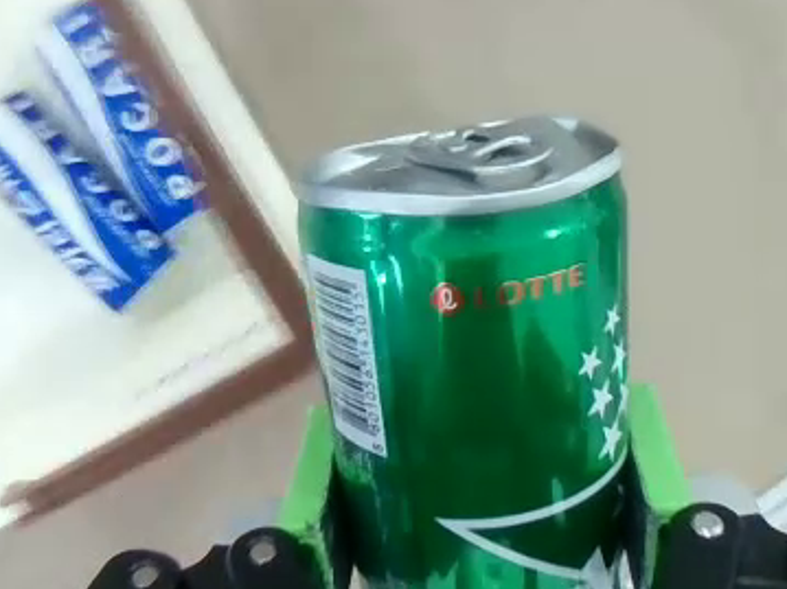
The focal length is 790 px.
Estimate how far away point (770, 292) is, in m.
0.530
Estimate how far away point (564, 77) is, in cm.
47.5
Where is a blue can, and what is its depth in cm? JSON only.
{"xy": [95, 228], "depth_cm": 39.0}
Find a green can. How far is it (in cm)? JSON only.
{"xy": [465, 250], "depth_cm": 9.9}
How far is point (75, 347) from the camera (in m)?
0.446
